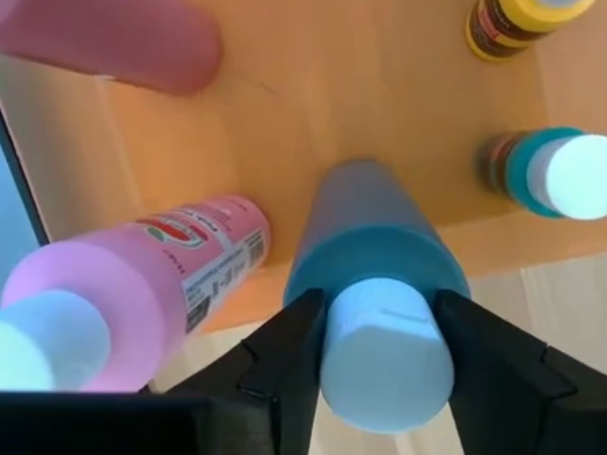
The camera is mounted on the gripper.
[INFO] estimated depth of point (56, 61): 15.0 centimetres.
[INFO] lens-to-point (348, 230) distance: 10.7 centimetres.
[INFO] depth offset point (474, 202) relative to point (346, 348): 15.2 centimetres.
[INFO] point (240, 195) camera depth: 25.5 centimetres.
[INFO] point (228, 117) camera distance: 24.8 centimetres.
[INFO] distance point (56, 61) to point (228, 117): 10.6 centimetres.
